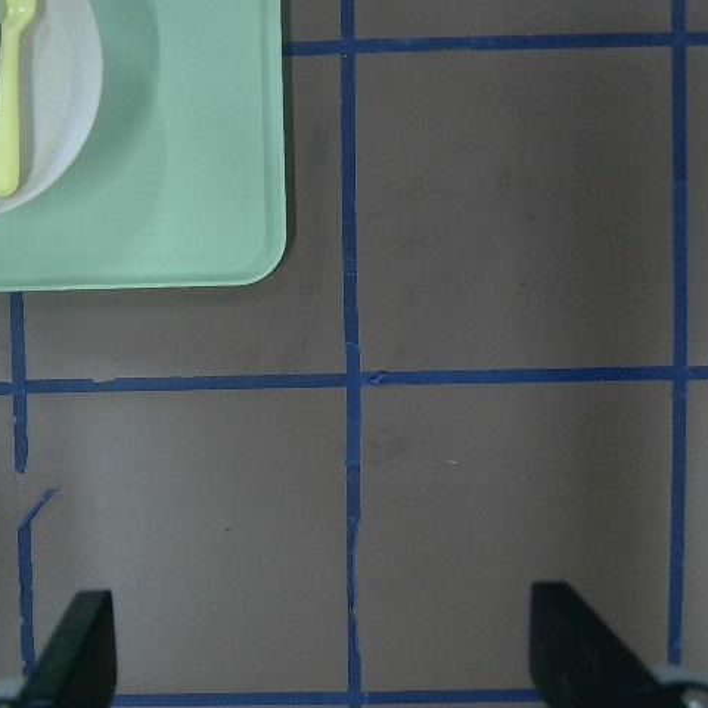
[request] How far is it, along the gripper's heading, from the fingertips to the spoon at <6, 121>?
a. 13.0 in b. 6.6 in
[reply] a
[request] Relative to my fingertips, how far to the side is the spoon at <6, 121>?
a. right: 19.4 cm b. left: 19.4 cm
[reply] b
